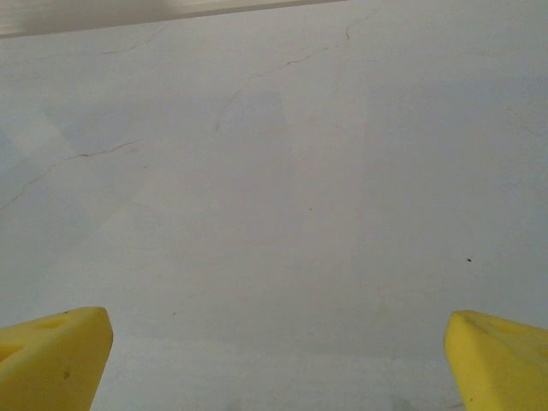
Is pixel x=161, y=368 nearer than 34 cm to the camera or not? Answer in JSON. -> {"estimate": true}
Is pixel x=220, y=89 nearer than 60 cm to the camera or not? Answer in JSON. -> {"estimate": true}
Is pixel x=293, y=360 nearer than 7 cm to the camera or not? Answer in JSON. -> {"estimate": false}
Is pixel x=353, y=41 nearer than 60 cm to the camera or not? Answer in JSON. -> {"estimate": true}
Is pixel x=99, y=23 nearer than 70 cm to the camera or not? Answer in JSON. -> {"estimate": true}
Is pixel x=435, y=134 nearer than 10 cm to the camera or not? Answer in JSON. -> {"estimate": false}
